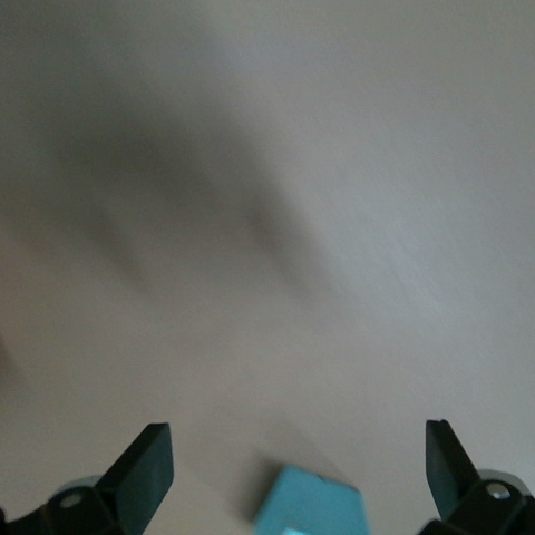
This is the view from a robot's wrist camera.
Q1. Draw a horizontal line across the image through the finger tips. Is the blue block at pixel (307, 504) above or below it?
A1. Below.

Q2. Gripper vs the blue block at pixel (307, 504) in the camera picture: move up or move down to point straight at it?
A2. Down.

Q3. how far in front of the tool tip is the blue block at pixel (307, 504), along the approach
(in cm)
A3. 10.6 centimeters.

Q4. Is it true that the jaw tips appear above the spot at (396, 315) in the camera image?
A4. No.

